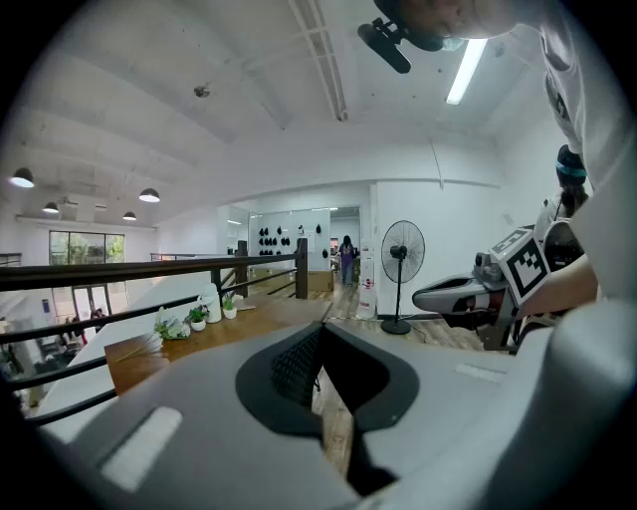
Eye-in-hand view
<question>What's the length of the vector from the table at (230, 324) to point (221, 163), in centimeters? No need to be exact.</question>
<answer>388</answer>
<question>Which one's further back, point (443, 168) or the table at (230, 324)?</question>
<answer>point (443, 168)</answer>
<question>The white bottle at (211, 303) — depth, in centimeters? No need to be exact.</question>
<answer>59</answer>
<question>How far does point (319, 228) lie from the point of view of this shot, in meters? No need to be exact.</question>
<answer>4.38</answer>
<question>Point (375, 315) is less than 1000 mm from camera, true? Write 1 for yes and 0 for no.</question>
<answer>0</answer>
